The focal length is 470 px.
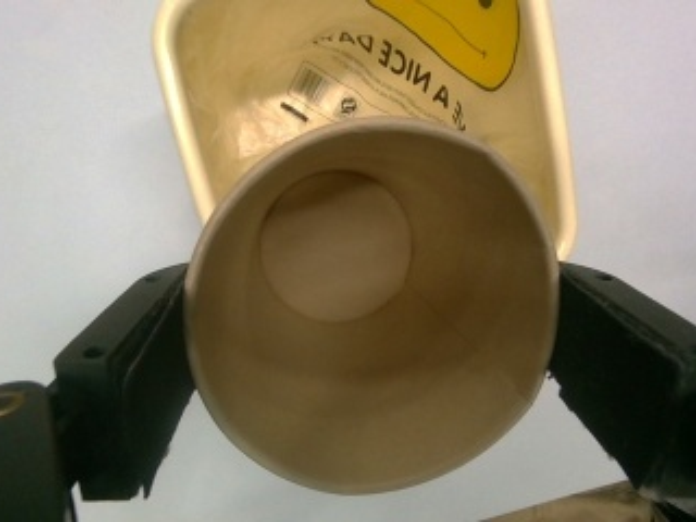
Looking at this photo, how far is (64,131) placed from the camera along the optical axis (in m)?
0.30

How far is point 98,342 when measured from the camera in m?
0.06

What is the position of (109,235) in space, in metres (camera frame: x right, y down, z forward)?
(-0.163, -0.017, 0.315)

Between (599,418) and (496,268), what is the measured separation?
3.3 centimetres

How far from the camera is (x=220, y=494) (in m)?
0.37

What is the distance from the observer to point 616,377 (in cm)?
7.6

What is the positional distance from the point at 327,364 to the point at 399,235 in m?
0.06

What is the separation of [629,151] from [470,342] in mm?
341

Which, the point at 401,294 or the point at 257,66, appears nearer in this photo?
the point at 401,294

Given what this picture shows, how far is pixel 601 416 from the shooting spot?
80mm

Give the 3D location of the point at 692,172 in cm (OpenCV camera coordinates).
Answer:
(27.1, -7.0, 38.2)

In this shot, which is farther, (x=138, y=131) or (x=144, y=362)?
(x=138, y=131)

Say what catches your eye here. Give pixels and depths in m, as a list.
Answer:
- paper cup (370,303): 0.162 m

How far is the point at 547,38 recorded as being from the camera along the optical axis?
0.646 ft

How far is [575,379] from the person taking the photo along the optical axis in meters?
0.09

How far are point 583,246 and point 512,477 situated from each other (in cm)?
20.4

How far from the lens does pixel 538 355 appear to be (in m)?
0.09

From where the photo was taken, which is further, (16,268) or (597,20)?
(597,20)
